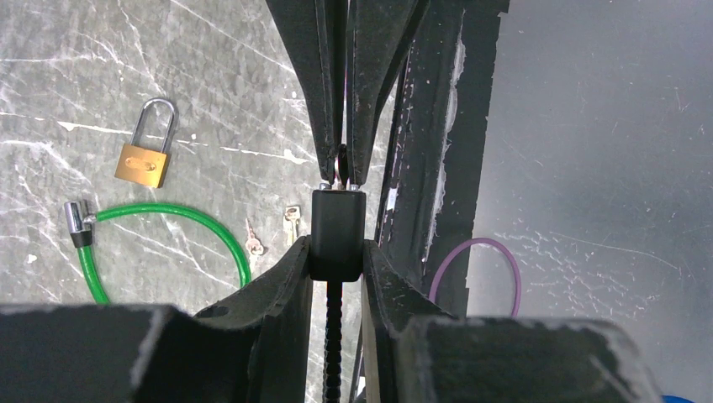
| the brass padlock at x=142, y=165 aperture needed | 5.2 cm |
| the brass padlock at x=142, y=165 len | 11.5 cm |
| the key at x=253, y=247 z-depth | 47.0 cm |
